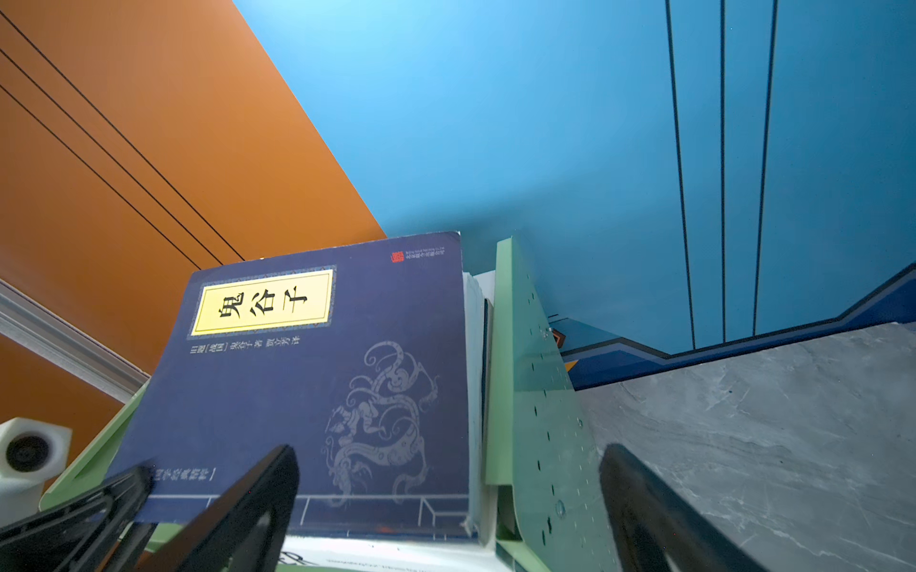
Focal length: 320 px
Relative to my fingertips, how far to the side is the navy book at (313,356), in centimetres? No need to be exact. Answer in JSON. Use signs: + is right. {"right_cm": -7}
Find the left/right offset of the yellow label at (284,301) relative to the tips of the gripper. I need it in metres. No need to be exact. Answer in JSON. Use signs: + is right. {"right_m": -0.10}
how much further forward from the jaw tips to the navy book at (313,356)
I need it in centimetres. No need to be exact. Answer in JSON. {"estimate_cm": 8}
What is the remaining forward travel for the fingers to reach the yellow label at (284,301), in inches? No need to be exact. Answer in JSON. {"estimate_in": 5}
